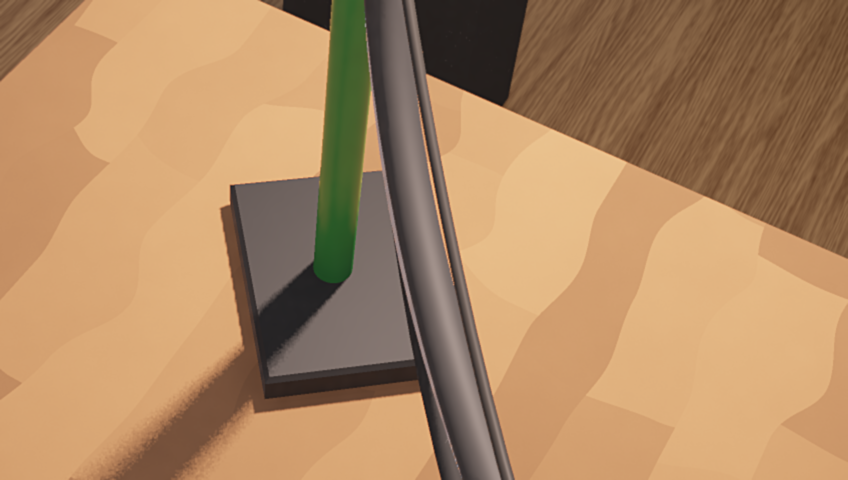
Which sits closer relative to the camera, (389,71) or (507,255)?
(389,71)

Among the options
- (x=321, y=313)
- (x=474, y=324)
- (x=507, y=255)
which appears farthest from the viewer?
(x=507, y=255)

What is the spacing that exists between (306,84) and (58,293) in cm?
16.6

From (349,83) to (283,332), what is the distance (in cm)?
12.3

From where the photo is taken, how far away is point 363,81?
1.802 ft

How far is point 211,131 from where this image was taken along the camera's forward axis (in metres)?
0.707

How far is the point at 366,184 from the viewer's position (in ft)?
2.218

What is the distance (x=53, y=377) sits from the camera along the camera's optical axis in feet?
2.015

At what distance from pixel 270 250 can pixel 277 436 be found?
8.5cm

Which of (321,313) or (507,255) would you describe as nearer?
(321,313)

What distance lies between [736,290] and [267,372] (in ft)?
0.710

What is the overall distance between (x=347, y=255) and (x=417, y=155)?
165 mm

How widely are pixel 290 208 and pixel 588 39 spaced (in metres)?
1.512

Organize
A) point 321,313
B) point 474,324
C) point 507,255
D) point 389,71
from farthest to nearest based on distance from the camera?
point 507,255, point 321,313, point 389,71, point 474,324

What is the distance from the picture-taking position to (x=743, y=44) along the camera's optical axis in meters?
2.149

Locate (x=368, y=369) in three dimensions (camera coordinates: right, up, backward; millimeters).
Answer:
(-23, -53, -615)

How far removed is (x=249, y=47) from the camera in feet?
2.442

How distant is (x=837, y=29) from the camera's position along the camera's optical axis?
2.189 metres

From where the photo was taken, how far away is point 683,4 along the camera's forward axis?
2190mm

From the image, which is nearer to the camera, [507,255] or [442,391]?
[442,391]

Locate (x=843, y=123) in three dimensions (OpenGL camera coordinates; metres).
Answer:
(0.572, 0.159, -2.068)

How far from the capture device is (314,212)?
663 mm

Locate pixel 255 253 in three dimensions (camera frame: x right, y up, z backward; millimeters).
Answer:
(-72, -6, -645)
